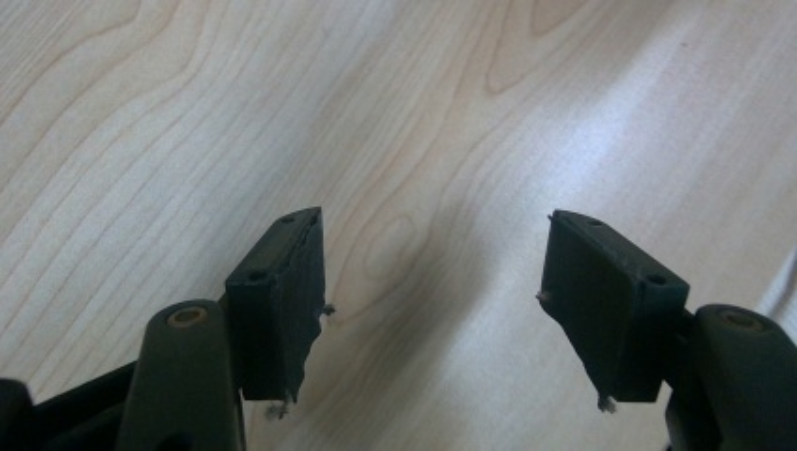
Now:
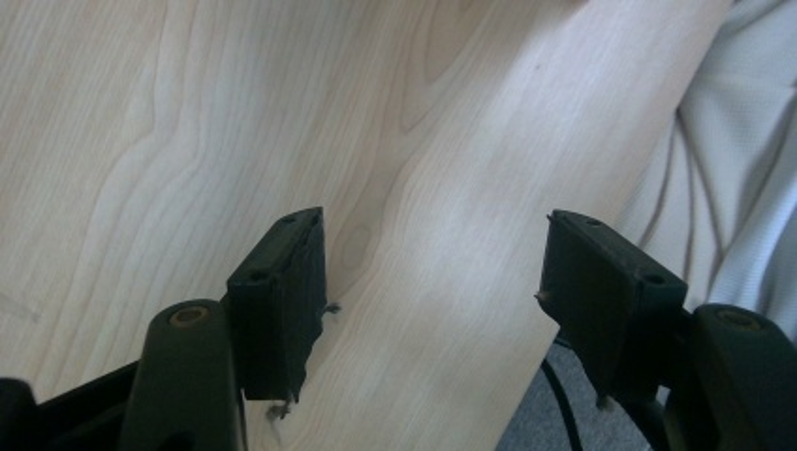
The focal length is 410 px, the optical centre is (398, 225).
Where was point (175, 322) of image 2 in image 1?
on the gripper
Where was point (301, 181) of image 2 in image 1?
[331, 133]
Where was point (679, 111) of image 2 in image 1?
out of view
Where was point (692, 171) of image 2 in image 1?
out of view
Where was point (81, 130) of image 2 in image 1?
out of view
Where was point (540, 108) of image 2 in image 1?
[681, 98]
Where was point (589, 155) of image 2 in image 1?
[742, 175]
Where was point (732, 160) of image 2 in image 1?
out of view
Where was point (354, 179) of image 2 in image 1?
[407, 145]
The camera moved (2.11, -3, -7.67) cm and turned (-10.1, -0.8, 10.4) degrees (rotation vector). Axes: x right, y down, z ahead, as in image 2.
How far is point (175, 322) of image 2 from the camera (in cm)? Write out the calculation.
In image 1: it moves with the camera, so can't triangulate
Depth ~ 6.7 cm
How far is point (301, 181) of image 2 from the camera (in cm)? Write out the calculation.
In image 1: (331, 133)
Lens distortion: small
With the camera's turn undone = (331, 133) rotated by (10.1, 0.8, -10.4) degrees = (310, 68)
Parallax in y = 68 - 181 = -113 px
Pixels from centre = 68 - 225 = -157 px
Depth = (focal length * move down - pixels from centre * move ahead) / parallax = (410 * (-3) - (-157) * (-7.67)) / (-113) = (-1230 - 1204.19) / (-113) = -2434.19 / (-113) = 21.5 cm
